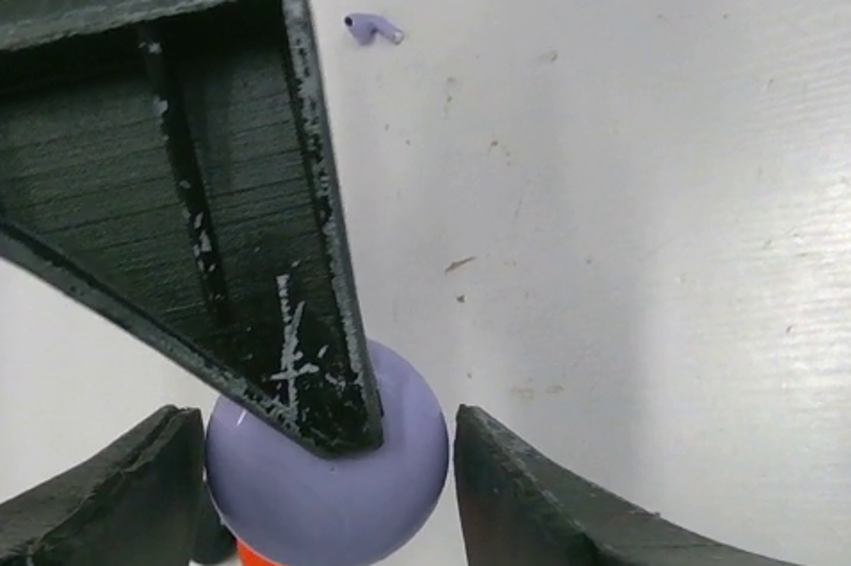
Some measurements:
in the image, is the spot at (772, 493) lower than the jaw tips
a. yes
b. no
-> a.
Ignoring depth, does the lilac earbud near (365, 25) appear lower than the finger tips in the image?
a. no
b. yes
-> a.
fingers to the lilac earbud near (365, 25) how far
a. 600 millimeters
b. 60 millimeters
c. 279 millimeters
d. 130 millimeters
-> c.
